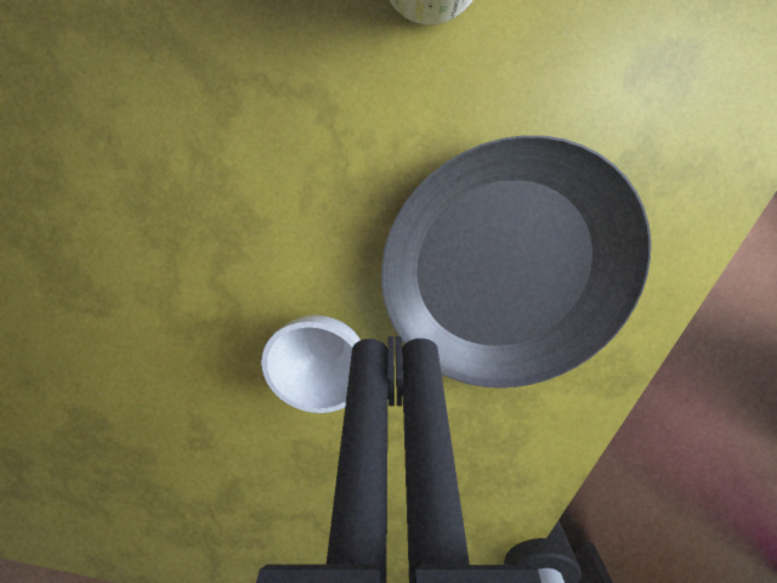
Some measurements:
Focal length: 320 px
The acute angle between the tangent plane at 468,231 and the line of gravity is 90°.
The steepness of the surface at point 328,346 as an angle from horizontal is 0°.
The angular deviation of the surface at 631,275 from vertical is 46°.
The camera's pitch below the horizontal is 69°.
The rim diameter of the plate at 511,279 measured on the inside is 209 mm.
